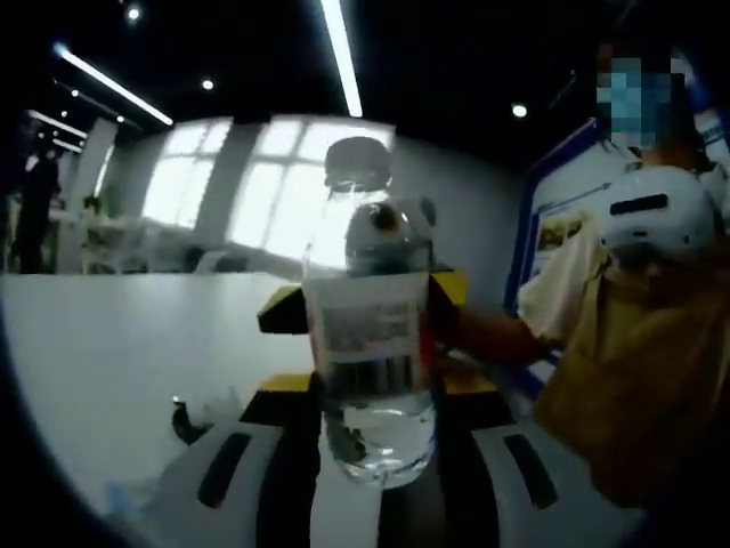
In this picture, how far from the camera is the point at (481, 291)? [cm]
243.3 centimetres
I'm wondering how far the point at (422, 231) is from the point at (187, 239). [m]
2.752 metres
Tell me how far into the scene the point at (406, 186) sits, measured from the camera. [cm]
249.4 centimetres
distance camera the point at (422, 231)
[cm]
20.5 centimetres
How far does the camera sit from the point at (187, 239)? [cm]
202.6 centimetres
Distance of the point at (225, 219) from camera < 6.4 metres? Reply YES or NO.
YES
